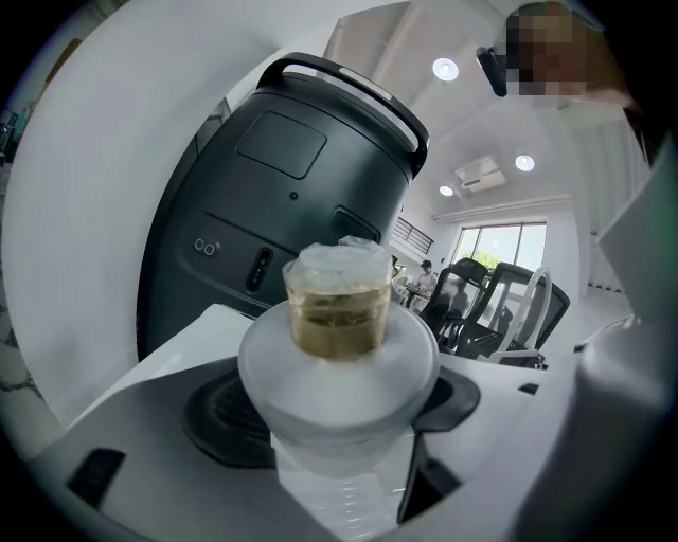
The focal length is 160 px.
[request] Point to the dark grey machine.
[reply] (286, 191)
